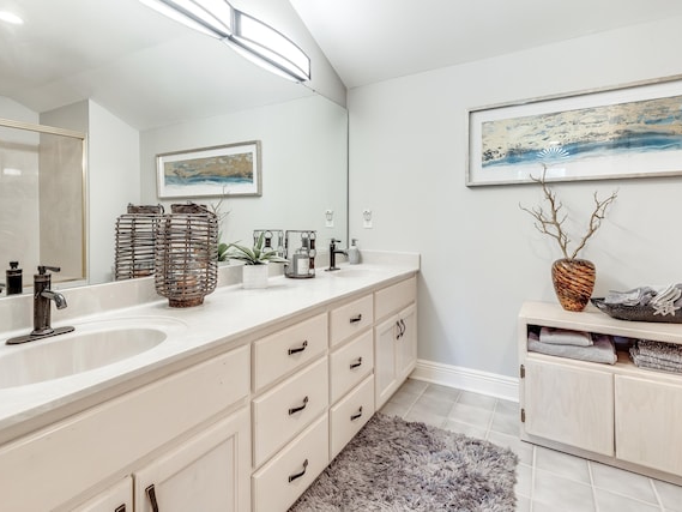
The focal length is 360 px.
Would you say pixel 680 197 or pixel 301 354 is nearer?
pixel 301 354

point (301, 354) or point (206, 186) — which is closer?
point (301, 354)

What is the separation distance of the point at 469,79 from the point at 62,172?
7.27 ft

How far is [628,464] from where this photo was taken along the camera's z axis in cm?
163

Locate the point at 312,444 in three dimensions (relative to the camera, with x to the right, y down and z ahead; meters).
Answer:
(-0.11, 0.72, 1.38)

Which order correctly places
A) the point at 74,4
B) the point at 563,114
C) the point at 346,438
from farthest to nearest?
the point at 563,114 > the point at 346,438 > the point at 74,4

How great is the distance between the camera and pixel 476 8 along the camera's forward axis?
2002mm

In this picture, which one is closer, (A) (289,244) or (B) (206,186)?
(B) (206,186)

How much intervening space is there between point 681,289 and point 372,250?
1645mm

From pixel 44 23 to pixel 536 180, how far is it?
2267 millimetres

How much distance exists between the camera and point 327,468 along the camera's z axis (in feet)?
5.14

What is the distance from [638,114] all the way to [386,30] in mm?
1435

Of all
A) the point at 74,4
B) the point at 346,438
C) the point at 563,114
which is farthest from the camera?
the point at 563,114

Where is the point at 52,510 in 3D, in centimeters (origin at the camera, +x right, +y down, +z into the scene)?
(-51, 45, 63)

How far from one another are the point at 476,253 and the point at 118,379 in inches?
82.2

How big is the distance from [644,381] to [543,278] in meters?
0.72

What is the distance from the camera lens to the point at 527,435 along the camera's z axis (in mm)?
1836

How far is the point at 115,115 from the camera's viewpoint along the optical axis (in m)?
1.28

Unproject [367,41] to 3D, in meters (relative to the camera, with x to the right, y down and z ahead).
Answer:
(0.17, -1.37, 2.33)

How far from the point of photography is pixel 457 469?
1590 mm

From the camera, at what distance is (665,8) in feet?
5.90

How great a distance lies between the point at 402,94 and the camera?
2517mm

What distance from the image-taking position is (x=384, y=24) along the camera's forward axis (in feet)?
7.22
